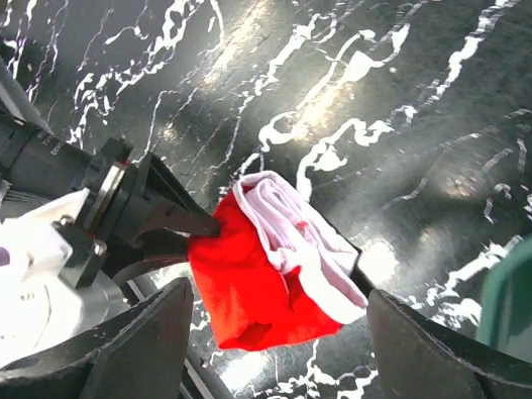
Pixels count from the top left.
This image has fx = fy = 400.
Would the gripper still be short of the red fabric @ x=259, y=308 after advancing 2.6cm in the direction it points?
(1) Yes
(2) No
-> (1) Yes
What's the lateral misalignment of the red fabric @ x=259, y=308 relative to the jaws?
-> 1.1cm to the left
